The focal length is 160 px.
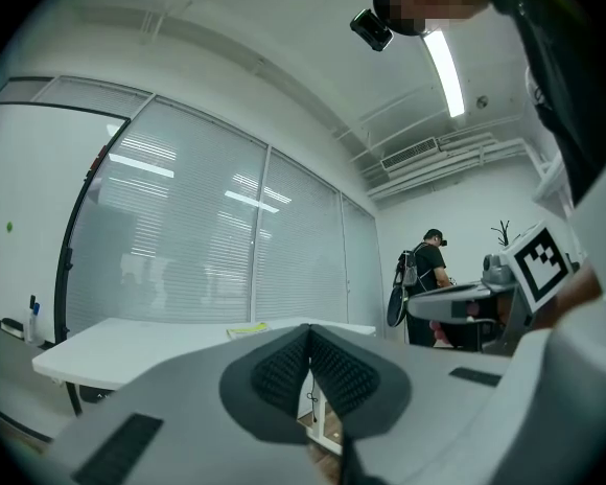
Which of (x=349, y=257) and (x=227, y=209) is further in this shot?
(x=349, y=257)

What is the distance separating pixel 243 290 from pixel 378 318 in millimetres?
1944

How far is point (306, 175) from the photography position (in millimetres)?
1503

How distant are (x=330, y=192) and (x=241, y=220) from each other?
1.11 metres

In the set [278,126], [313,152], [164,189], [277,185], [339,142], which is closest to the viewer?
[164,189]

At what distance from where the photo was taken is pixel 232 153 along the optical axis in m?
1.01

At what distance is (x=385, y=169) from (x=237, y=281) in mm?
2383

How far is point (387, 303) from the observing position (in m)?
2.12

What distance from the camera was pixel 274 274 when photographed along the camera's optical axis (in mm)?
1048

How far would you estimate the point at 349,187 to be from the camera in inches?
80.65

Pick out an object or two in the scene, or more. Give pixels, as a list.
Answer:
- person (429,275)

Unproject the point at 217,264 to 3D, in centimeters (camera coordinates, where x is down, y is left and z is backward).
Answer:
(12.4, 47.7, -81.9)

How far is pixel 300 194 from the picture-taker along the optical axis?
138.5 centimetres

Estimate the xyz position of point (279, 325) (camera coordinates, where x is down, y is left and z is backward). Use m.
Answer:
(0.461, 0.132, -0.808)

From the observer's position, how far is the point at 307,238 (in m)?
1.33

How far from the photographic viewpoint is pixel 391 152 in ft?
7.18

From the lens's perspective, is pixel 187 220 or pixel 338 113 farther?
pixel 338 113

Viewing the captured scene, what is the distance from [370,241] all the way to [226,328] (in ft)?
6.73
